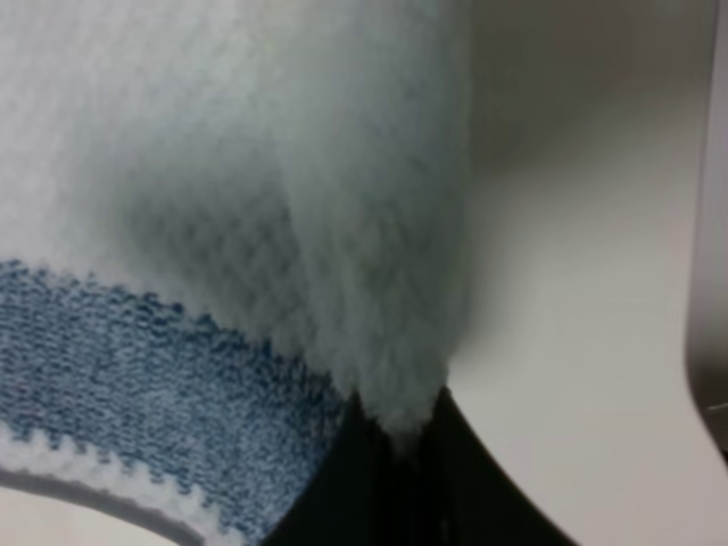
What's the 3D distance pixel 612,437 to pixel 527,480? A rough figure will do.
3 cm
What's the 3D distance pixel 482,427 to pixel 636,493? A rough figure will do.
6 cm
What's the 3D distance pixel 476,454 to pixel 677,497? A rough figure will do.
16 cm
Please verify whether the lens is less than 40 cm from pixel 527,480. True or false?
true
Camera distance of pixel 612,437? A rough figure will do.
It's roughly 22 cm from the lens.
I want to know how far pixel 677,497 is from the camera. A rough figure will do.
Maybe 22 cm.
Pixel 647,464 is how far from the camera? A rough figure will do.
The camera is 22 cm from pixel 647,464.
